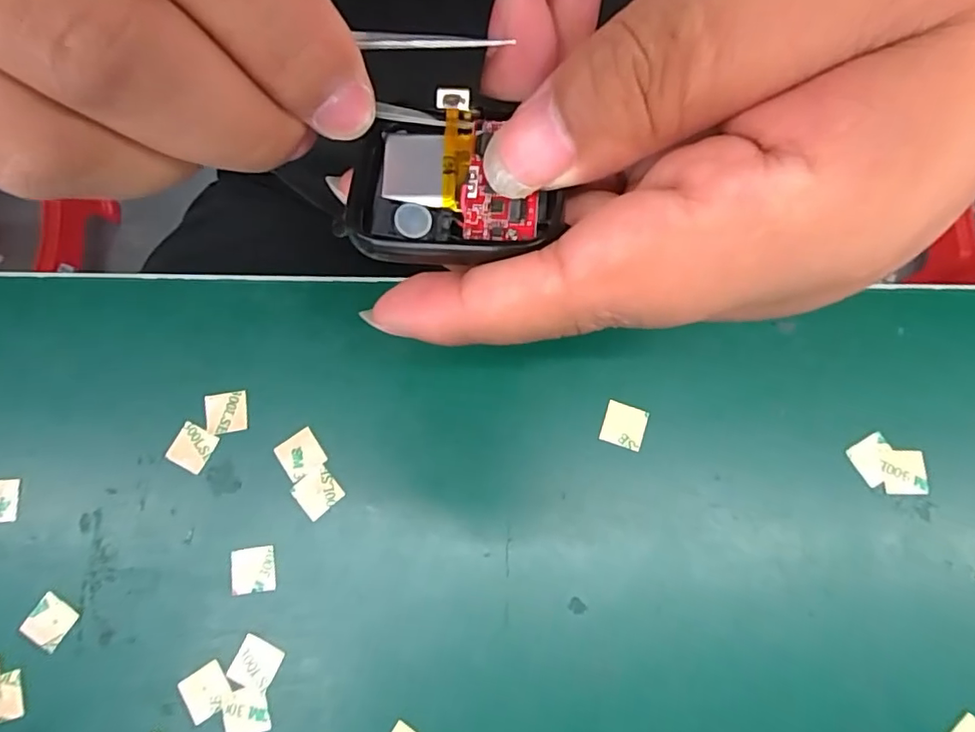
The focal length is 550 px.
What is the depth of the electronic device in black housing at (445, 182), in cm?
11.1
